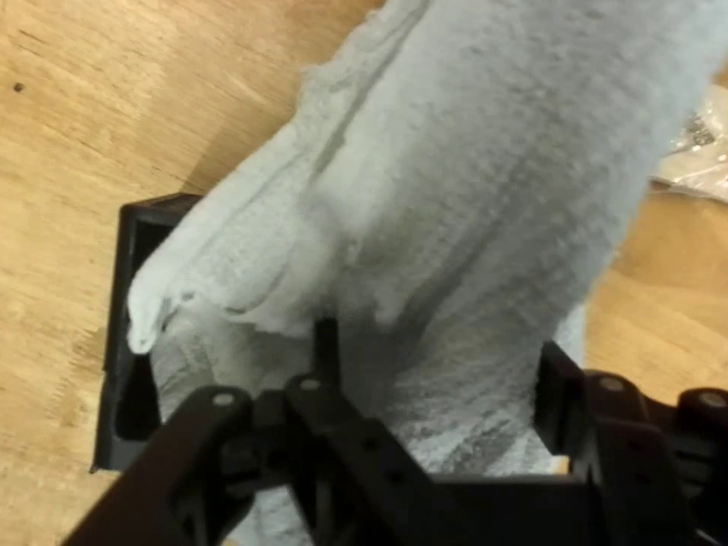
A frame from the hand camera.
spatial distance the spot at pixel <25, 281> to the cloth at <460, 166>	229 mm
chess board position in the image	not visible
